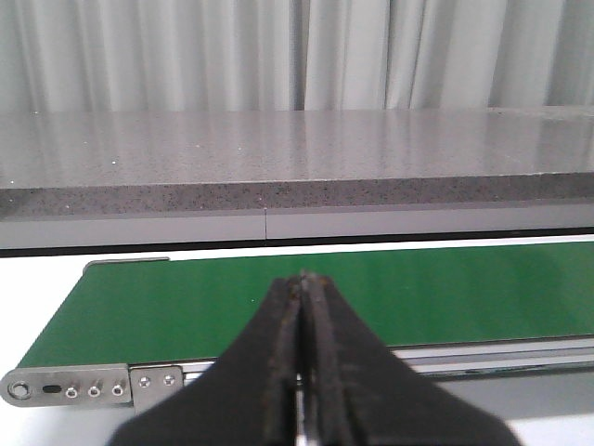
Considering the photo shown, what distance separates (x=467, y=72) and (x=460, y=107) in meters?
0.088

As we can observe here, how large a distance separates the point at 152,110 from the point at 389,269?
0.908 meters

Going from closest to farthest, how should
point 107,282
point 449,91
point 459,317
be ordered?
point 459,317 → point 107,282 → point 449,91

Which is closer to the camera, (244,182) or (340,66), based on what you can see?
(244,182)

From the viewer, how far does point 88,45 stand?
1.094 meters

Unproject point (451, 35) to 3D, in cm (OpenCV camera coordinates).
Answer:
(37.9, -41.0, 113.0)

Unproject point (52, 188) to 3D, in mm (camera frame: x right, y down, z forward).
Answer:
(-307, -18, 575)

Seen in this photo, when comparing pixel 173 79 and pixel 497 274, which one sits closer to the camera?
pixel 497 274

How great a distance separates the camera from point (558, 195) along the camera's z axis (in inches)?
24.77

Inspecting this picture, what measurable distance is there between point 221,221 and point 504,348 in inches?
15.55

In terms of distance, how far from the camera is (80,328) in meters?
0.341

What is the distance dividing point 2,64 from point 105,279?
0.921 meters

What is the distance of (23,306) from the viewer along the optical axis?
0.493 meters

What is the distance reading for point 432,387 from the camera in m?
0.069

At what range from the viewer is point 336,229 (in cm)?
63.7

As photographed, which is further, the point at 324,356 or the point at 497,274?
the point at 497,274

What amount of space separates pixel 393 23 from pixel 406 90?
164mm

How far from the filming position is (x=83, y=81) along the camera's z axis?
1.132 metres

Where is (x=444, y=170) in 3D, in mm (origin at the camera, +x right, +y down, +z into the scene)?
(206, -45, 641)

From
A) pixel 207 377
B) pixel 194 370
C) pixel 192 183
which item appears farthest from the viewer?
pixel 192 183

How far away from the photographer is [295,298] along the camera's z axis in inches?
4.24

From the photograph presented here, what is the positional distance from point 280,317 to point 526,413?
0.337m

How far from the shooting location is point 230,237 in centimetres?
63.2
